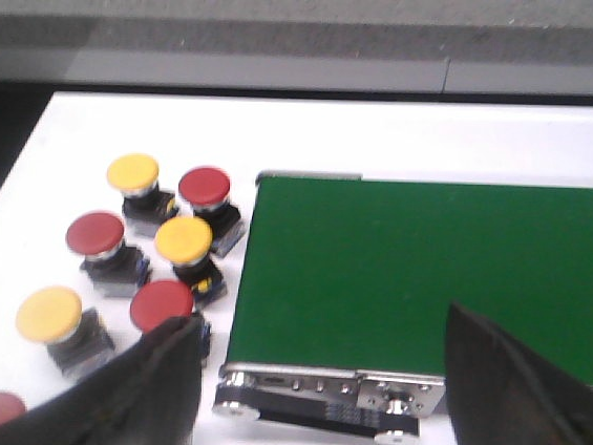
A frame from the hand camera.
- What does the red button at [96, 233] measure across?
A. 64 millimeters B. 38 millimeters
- B
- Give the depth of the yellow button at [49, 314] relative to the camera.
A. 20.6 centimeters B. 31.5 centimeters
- B
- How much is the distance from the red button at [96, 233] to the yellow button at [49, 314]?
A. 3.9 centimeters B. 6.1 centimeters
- B
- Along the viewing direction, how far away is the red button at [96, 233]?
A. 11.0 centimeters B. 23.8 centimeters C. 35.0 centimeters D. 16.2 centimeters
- C
